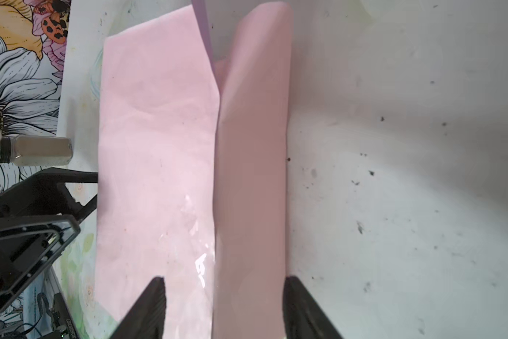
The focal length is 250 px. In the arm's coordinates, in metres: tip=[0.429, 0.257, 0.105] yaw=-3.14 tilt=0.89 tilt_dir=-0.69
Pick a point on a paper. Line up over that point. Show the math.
Paper: at (158, 107)
Where the gripper would land: (317, 238)
Offset right in the image ~ -0.058 m
Offset up in the image ~ 0.076 m
Image right, in the arm's axes = (cos(yaw), sin(yaw)) = (cos(-3.14), sin(-3.14)) = (-1.000, -0.002)
Image up, in the arm's axes = (-sin(yaw), cos(yaw)) = (0.002, -1.000)
Move = offset right * image right + offset up * image up = -0.058 * (-1.000, -0.002) + 0.076 * (0.002, -1.000) = (0.058, -0.076) m
Goal = tip + move = (0.429, 0.257) + (0.058, -0.076) = (0.487, 0.181) m
Length of the move = sqrt(0.058**2 + (-0.076)**2) = 0.096 m
Lined up already (within 0.02 m)? 0.096 >= 0.02, so no
